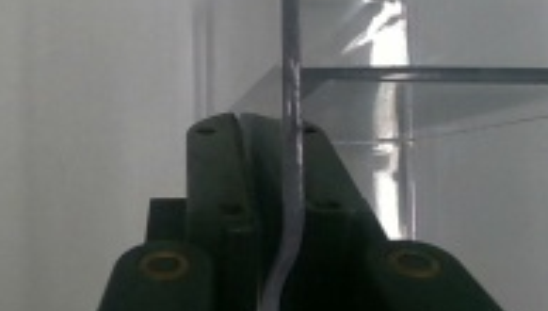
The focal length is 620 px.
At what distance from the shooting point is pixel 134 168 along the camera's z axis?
0.550 ft

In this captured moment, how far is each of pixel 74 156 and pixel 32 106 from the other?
0.018 m

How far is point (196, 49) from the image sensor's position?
0.173 m

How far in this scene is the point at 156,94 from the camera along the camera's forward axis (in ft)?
0.558

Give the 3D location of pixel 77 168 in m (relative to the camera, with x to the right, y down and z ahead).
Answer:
(-0.054, 0.004, 0.164)

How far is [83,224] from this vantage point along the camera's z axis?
16.4 cm

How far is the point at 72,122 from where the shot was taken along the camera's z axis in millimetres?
164

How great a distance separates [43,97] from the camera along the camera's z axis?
0.163 m

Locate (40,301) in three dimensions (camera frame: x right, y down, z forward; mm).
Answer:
(-63, 39, 160)

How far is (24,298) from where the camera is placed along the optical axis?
0.159 m

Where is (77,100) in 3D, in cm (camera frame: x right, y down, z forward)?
(-5.5, -1.5, 16.5)

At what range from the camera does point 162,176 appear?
0.555 ft

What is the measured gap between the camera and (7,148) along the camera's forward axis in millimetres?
160

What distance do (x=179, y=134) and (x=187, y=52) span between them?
24mm
